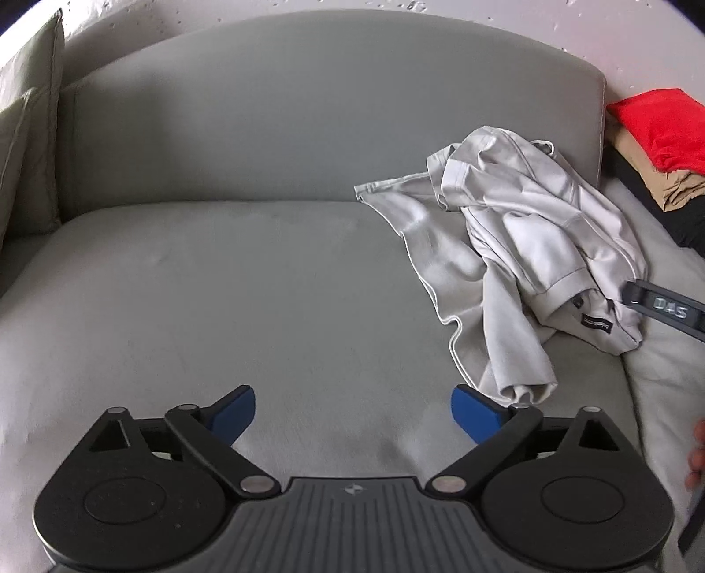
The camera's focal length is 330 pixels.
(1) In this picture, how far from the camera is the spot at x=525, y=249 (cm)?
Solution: 26.4 cm
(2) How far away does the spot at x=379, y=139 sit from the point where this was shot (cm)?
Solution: 34.2 cm
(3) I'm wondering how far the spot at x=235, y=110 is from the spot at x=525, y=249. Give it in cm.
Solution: 36.6 cm
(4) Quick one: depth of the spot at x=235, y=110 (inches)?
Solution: 13.5 in
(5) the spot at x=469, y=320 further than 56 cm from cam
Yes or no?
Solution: No
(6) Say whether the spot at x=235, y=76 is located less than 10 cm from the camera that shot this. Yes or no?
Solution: No
